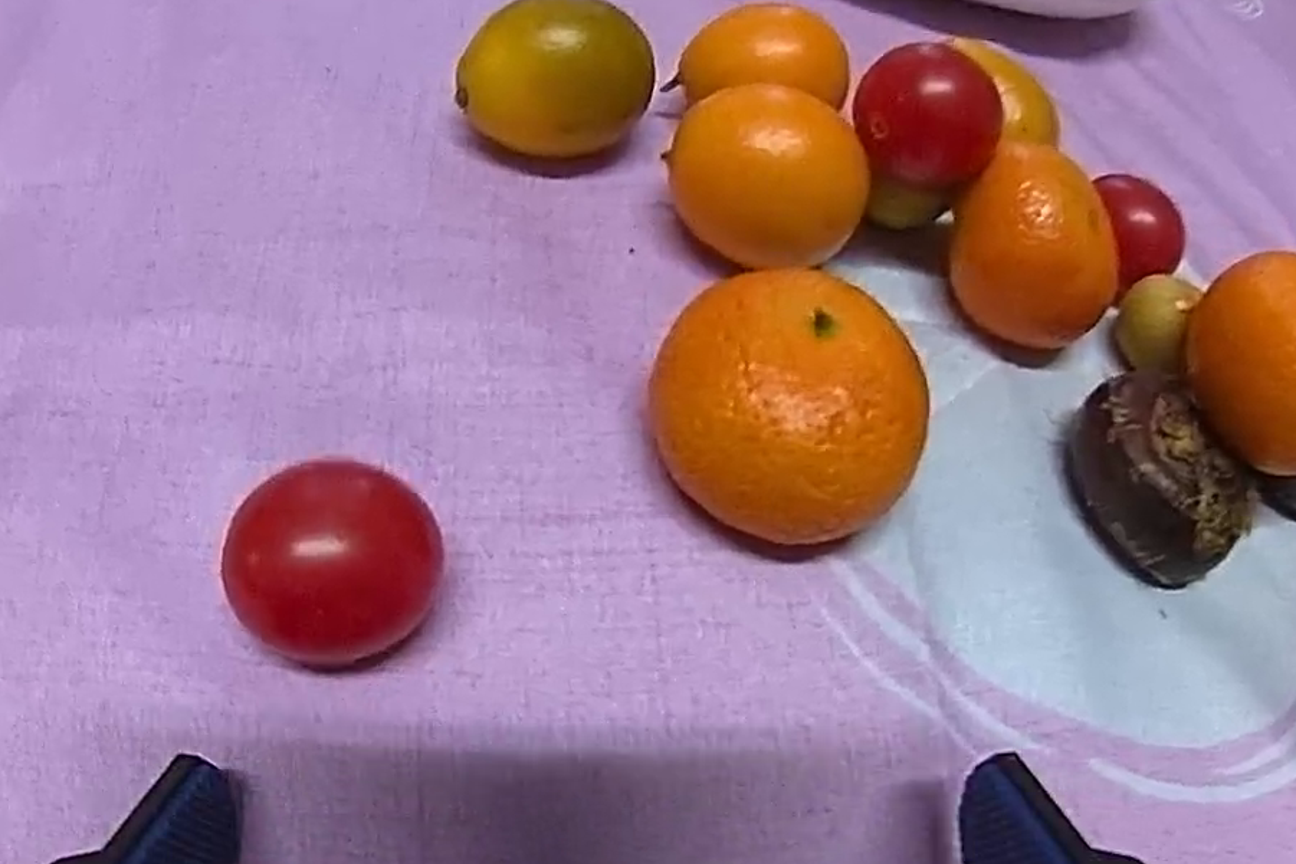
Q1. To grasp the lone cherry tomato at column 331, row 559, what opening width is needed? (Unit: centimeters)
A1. Maybe 3.0cm.

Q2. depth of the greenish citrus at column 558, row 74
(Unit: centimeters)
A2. Maybe 16.0cm.

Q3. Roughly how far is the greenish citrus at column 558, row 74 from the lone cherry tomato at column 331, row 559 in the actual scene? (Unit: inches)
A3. Roughly 4.3in in a straight line.

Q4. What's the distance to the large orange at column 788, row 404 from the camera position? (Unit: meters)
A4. Close to 0.119m.

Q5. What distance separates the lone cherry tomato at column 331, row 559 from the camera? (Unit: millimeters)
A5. Depth: 110mm.

